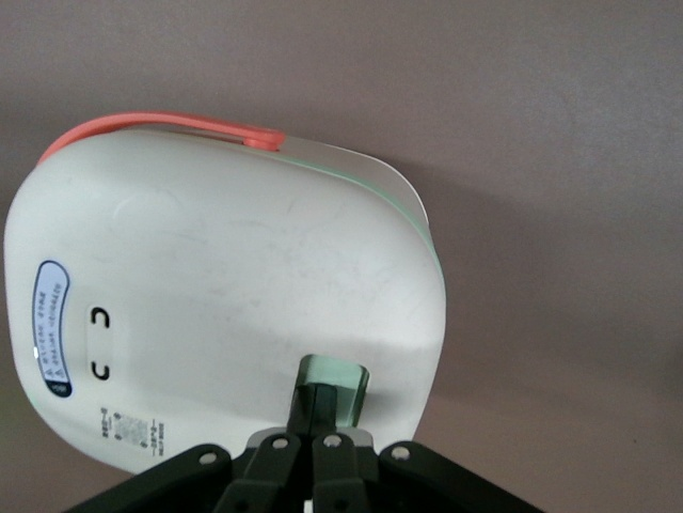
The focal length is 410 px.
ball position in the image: not visible
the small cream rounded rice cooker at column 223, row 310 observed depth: 0.150 m
